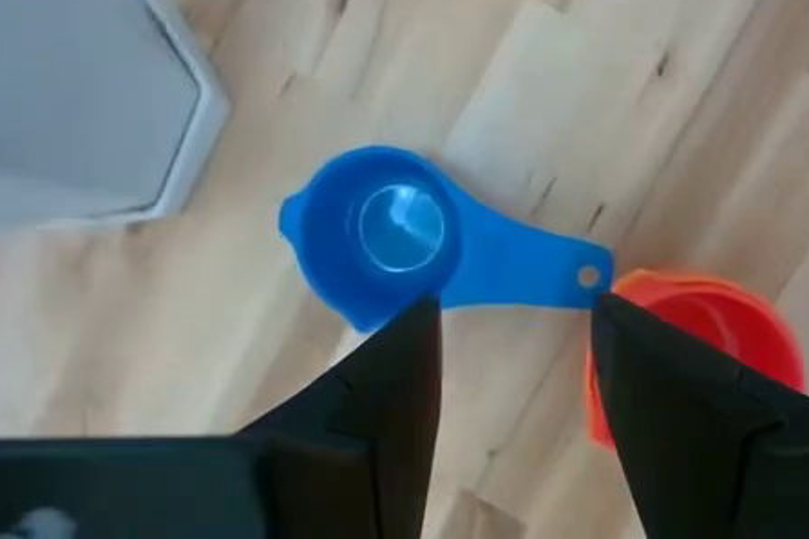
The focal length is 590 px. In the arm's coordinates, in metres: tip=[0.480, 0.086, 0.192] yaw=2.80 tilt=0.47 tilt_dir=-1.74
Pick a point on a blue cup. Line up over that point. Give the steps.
Blue cup: pixel (397, 241)
Going straight down, the gripper lands at: (516, 301)
Gap right in the picture ≈ -0.058 m
Gap up in the picture ≈ 0.029 m
Picture right, in the arm's axes = (cos(yaw), sin(yaw)) = (cos(2.80), sin(2.80)) = (-0.942, 0.335)
Picture up, in the arm's axes = (-sin(yaw), cos(yaw)) = (-0.335, -0.942)
Move = gap right × picture right + gap up × picture up = -0.058 × (-0.942, 0.335) + 0.029 × (-0.335, -0.942) = (0.045, -0.047) m
Target = tip + move = (0.480, 0.086) + (0.045, -0.047) = (0.525, 0.039) m
Length of the move = √(0.045² + (-0.047)²) = 0.065 m
Lined up before moving (within 0.02 m)? 0.065 ≥ 0.02, so no
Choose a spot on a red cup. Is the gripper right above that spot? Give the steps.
Red cup: pixel (703, 304)
Going straight down, the gripper lands at: (516, 301)
Gap right in the picture ≈ 0.077 m
Gap up in the picture ≈ -0.002 m
Picture right, in the arm's axes = (cos(yaw), sin(yaw)) = (cos(2.80), sin(2.80)) = (-0.942, 0.335)
Picture up, in the arm's axes = (-sin(yaw), cos(yaw)) = (-0.335, -0.942)
Move = gap right × picture right + gap up × picture up = 0.077 × (-0.942, 0.335) + (-0.002) × (-0.335, -0.942) = (-0.072, 0.028) m
Target = tip + move = (0.480, 0.086) + (-0.072, 0.028) = (0.408, 0.114) m
Length of the move = √((-0.072)² + 0.028²) = 0.077 m
Lined up (within 0.02 m)? 0.077 ≥ 0.02, so no
